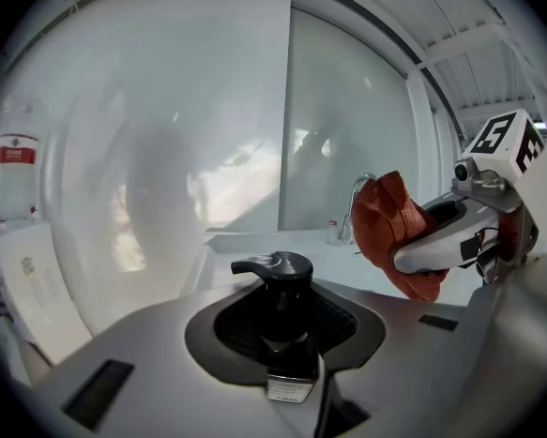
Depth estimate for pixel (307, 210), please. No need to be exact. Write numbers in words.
sixty-seven centimetres

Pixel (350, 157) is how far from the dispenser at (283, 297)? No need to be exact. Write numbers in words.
eighty-four centimetres

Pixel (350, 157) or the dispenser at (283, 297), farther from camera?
pixel (350, 157)

